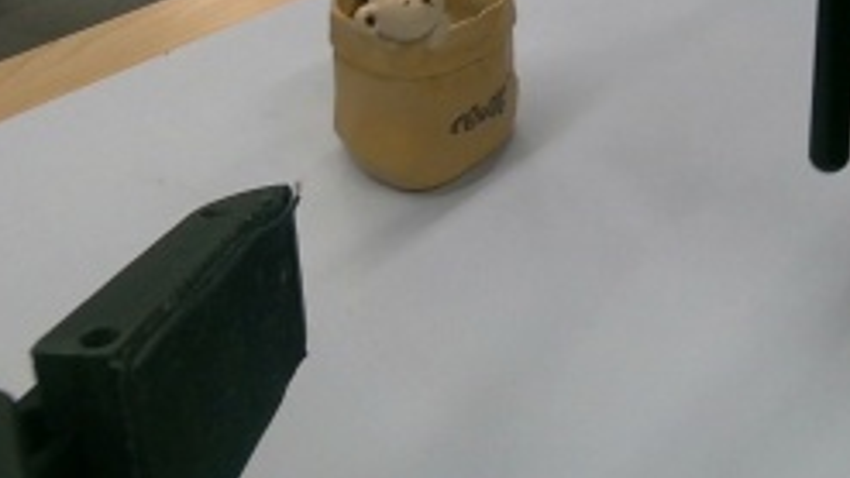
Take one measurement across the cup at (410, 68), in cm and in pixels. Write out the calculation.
True span ≈ 7.3 cm
Edges: (335, 72), (511, 65)
Apparent span = sqrt((511 - 335)^2 + (72 - 65)^2) = 176 px
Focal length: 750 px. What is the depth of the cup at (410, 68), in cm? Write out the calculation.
Depth = focal length * true span / apparent span = 750 * 7.3 / 176 = 31.1 cm
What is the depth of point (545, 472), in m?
0.237
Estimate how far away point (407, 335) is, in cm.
27.5
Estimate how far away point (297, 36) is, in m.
0.425
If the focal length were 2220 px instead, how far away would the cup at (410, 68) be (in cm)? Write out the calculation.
Depth = focal length * true span / apparent span = 2220 * 7.3 / 176 = 92.1 cm
